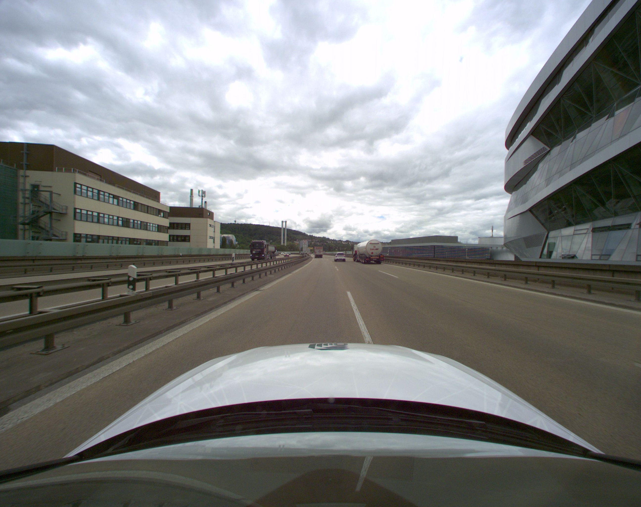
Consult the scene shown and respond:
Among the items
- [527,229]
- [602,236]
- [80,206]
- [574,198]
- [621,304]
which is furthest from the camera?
[527,229]

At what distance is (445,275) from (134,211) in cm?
6629

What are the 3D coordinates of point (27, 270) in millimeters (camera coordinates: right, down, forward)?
(-19272, 1204, 15536)

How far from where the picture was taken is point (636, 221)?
26.7 m

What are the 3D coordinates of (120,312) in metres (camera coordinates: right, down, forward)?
(-3.77, 1.10, 4.41)

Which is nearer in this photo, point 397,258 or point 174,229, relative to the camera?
point 397,258

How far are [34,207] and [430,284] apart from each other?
60.5 metres

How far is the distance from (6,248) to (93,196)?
1584 inches

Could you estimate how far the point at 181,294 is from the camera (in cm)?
616

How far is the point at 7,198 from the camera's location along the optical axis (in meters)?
37.7

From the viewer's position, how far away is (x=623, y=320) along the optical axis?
5.32m

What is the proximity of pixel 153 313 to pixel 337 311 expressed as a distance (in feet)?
14.8

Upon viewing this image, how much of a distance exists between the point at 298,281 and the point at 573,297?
1093 centimetres

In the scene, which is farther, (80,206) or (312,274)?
(80,206)

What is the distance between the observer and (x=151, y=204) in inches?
2443

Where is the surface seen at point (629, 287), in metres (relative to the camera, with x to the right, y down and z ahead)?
(8.88, 1.01, 7.01)

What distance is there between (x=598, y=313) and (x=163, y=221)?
81.7 meters

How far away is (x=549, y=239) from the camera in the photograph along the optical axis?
41.3m

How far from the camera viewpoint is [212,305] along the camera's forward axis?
6800 millimetres

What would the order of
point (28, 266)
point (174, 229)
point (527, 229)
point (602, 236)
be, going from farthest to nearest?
point (174, 229) > point (527, 229) > point (602, 236) > point (28, 266)

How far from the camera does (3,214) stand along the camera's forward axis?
1461 inches

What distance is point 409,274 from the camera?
671 inches

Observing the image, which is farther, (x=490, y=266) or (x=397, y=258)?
(x=397, y=258)
